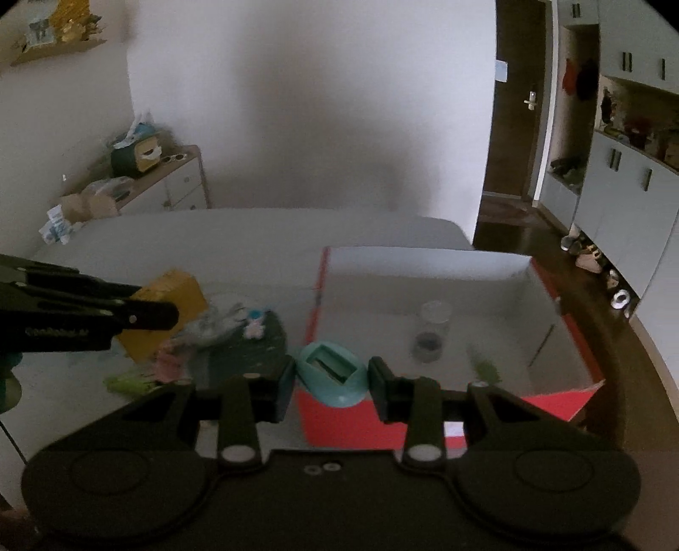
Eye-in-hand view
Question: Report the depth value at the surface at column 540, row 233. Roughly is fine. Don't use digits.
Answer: Two hundred nineteen centimetres

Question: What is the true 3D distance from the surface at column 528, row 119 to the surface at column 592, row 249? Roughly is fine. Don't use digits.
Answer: One hundred thirty-six centimetres

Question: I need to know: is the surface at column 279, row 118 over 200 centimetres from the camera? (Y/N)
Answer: N

